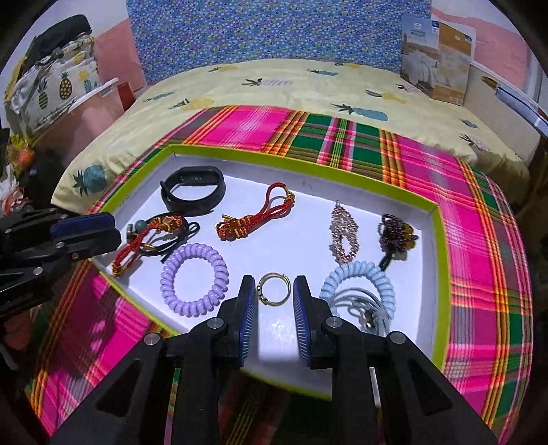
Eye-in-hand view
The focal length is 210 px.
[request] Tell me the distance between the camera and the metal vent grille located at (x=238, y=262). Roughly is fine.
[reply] Not in this picture
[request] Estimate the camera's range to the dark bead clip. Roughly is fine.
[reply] 13 cm
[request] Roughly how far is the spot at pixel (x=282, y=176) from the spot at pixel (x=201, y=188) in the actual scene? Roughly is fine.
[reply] 8 cm
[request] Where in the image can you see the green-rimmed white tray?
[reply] (x=442, y=274)
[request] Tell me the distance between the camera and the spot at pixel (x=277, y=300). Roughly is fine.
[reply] 13 cm
